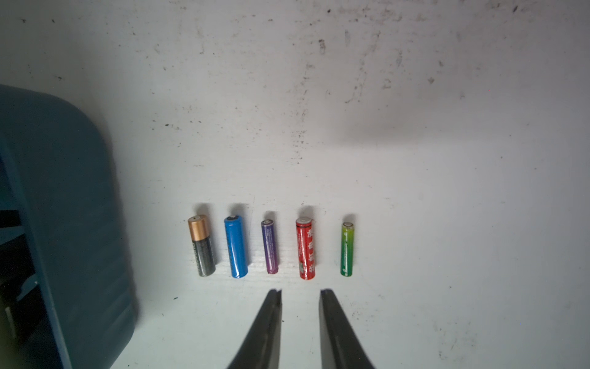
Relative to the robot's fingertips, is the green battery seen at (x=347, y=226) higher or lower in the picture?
higher

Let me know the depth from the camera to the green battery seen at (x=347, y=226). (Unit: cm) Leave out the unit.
16.6

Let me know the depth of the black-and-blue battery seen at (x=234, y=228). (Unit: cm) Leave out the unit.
16.4

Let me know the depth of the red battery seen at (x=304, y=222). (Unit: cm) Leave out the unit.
16.3

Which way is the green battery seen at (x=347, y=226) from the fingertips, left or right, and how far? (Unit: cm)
right: 4.1

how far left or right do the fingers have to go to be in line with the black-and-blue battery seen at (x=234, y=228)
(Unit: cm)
left: 4.9

